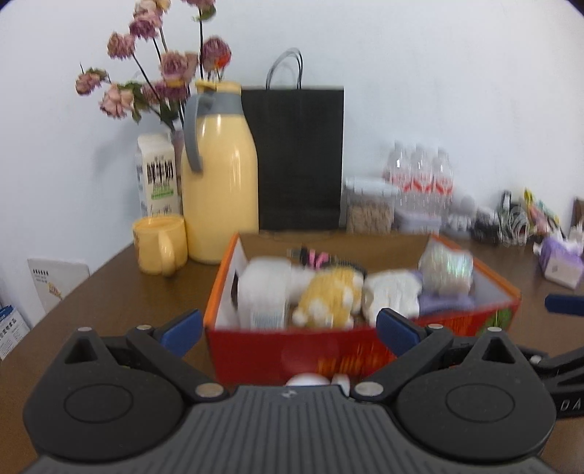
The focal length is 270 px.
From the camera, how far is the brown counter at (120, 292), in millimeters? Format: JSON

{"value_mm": 352}

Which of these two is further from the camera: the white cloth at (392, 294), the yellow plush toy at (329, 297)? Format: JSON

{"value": "white cloth"}

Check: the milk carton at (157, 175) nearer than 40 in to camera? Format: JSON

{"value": true}

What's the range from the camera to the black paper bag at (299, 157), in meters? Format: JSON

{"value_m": 0.542}

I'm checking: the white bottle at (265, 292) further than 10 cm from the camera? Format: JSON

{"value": true}

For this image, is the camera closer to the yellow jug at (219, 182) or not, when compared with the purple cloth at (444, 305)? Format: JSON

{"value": false}

